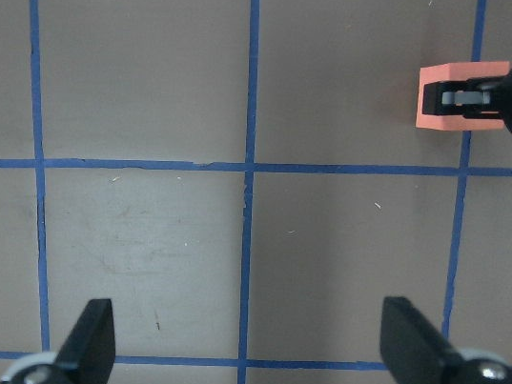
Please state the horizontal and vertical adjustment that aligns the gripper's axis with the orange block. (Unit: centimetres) 21.7 cm right, 10.3 cm up
